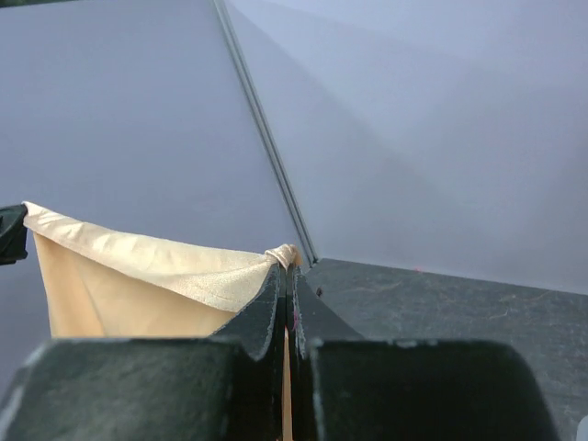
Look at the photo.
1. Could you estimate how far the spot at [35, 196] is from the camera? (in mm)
771 millimeters
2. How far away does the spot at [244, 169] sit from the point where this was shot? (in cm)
113.8 centimeters
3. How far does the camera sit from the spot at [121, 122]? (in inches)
34.8 inches
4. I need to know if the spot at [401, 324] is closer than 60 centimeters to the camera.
no
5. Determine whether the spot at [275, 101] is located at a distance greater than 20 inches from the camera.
yes
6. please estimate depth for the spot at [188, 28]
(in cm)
98.3 centimeters
